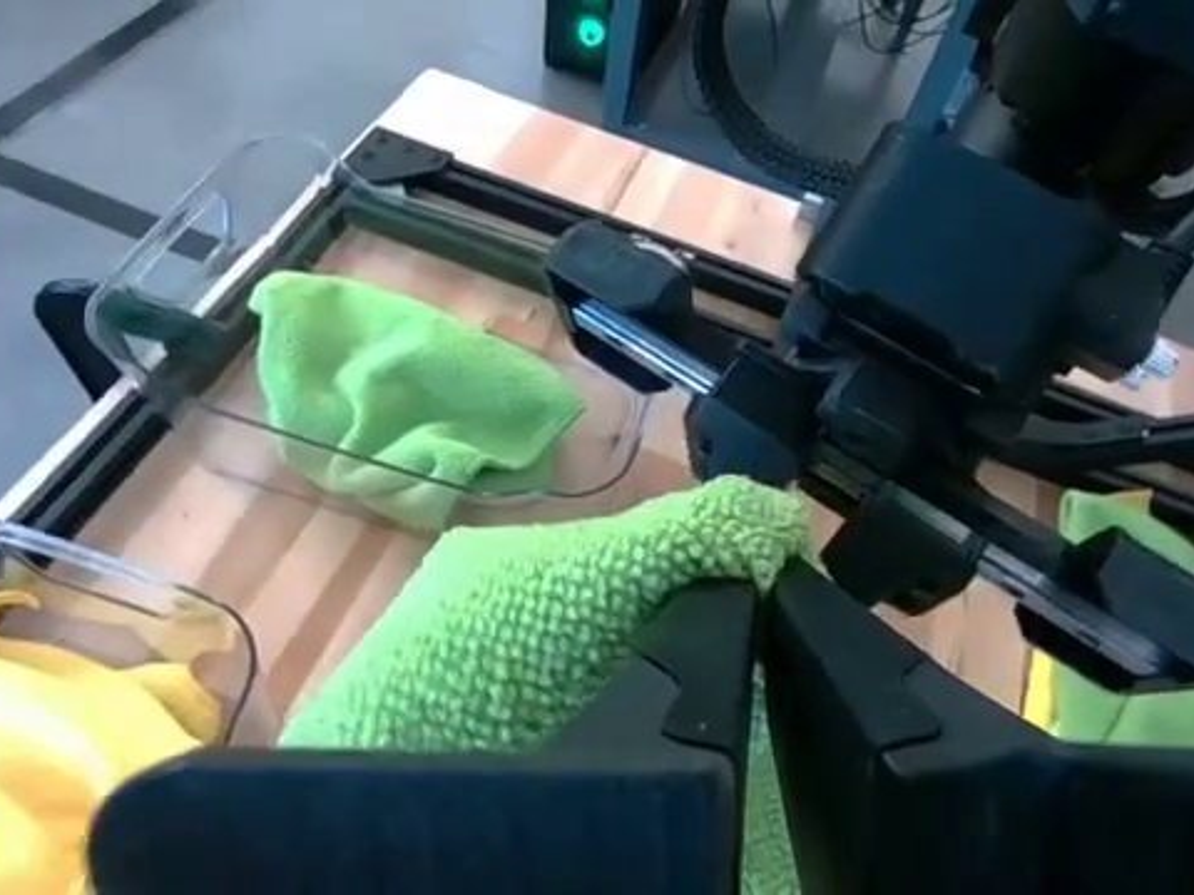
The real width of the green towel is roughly 11.1 centimeters.
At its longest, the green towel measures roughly 16.4 centimeters.
